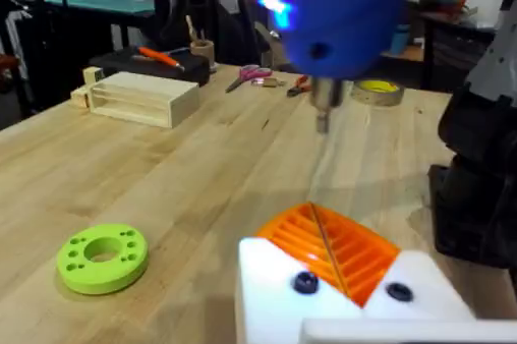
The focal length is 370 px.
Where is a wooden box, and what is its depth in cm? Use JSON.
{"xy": [137, 99], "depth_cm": 68.8}
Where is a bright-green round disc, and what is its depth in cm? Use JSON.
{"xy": [102, 260], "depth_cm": 38.8}
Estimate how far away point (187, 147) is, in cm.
61.4
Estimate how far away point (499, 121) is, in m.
0.353
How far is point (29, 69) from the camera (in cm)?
247.8
